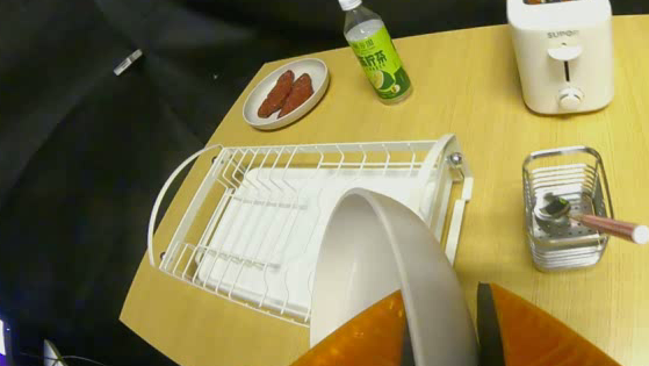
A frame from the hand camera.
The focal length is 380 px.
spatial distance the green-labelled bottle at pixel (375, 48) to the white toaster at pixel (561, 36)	26.0 centimetres
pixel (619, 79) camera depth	38.8 centimetres
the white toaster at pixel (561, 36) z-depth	30.6 centimetres
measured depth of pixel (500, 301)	11.6 centimetres
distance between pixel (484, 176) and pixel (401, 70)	23.5 centimetres
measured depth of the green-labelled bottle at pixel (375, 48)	49.6 centimetres
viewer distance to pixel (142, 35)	93.6 centimetres
